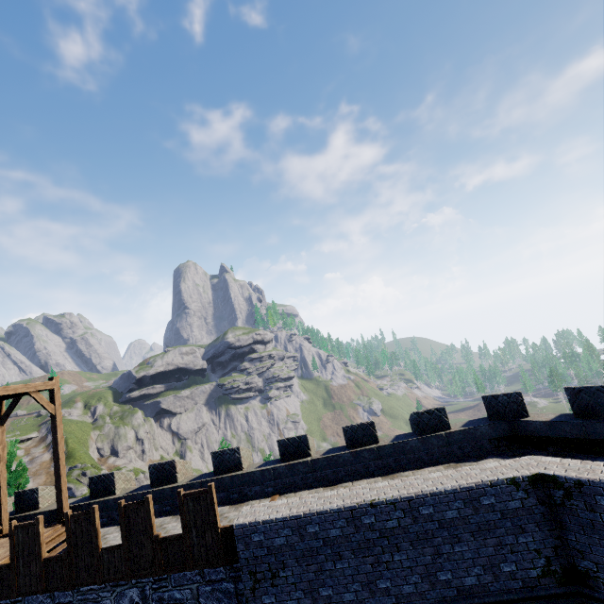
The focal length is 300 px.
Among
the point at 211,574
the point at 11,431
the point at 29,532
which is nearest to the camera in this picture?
the point at 211,574

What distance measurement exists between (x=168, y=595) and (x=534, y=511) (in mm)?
10362

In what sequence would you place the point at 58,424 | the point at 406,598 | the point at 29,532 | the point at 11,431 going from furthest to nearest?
the point at 11,431
the point at 58,424
the point at 29,532
the point at 406,598

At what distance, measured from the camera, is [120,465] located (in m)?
66.0

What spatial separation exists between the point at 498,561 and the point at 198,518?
26.5 feet

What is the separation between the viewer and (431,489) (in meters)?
7.85

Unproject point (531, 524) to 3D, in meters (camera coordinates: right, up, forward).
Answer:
(5.60, -5.42, 7.36)

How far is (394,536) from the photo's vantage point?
7793 millimetres

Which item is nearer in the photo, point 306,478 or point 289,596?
point 289,596

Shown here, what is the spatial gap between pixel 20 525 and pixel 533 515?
598 inches

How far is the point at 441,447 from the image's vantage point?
38.2ft

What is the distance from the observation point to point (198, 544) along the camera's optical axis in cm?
895

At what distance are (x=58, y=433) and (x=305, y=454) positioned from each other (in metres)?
10.7

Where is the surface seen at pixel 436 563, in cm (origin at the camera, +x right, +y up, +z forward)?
(337, -655, 756)

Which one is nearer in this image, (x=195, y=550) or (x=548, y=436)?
(x=195, y=550)

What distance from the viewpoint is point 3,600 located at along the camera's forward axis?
31.6ft

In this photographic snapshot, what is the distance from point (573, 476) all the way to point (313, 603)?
7.15 meters

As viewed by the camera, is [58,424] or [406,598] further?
[58,424]

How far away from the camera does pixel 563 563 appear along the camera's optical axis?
7.15 meters

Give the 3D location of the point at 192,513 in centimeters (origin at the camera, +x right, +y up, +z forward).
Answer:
(-331, -639, 910)

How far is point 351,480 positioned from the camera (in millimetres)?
11867

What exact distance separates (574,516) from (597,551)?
0.70 metres

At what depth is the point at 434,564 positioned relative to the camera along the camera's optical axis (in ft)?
24.8
